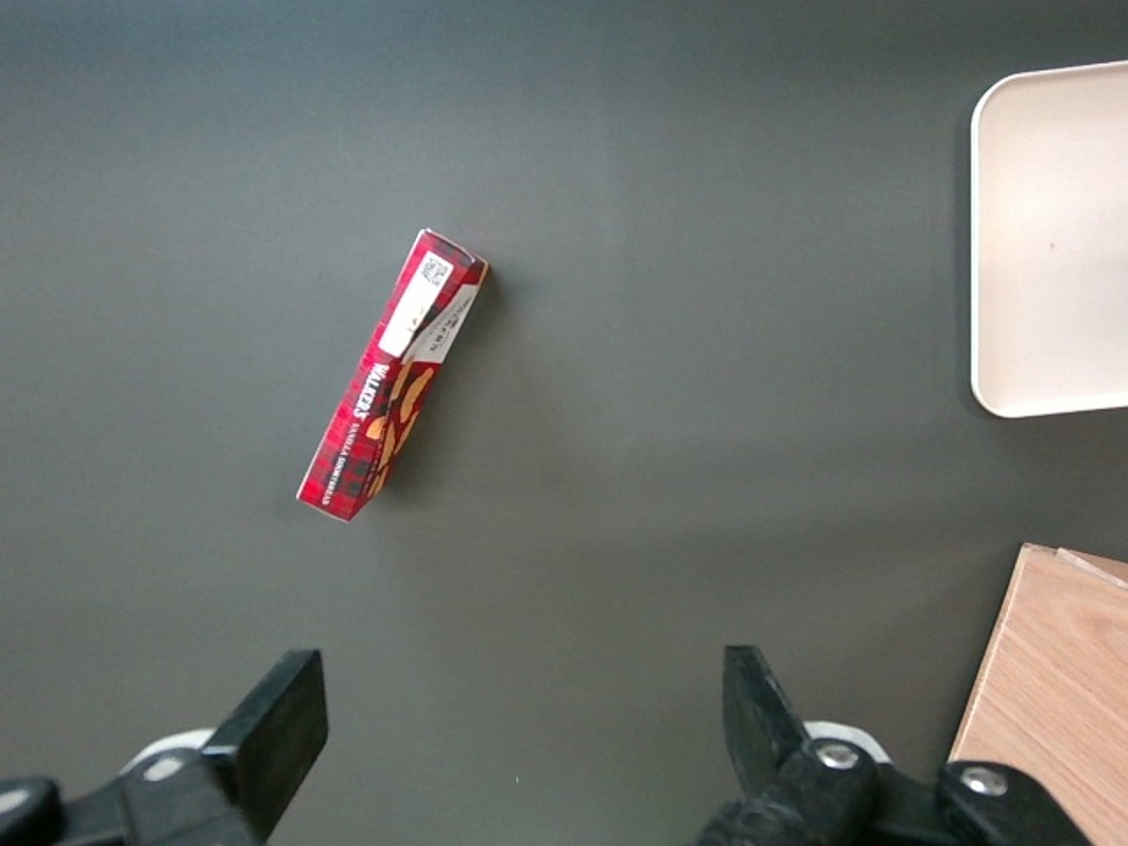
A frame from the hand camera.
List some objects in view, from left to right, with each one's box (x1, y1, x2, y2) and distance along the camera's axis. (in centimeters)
red cookie box: [298, 229, 488, 520], 45.4 cm
white plastic tray: [971, 62, 1128, 418], 53.2 cm

